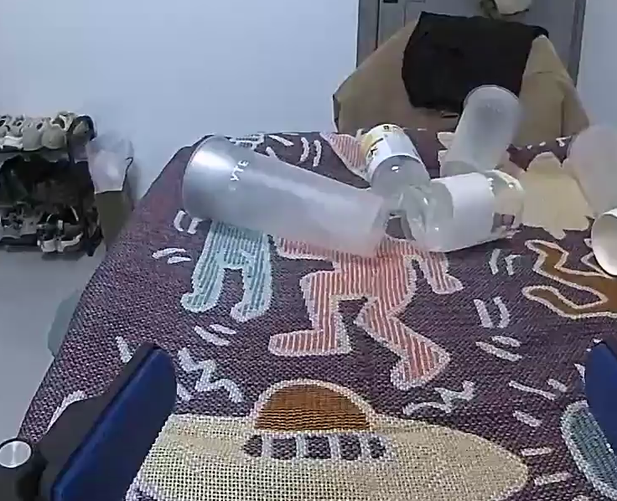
What's the distance from my viewpoint to point column 58, row 146?
172.7 cm.

How far is it from point column 443, row 126 over to point column 38, row 174?
153.5 cm.

Quick check: how far is point column 58, row 146 from point column 586, row 125?
171.3 cm.

Please report the distance between the lens and point column 190, row 198.
49.1 cm.

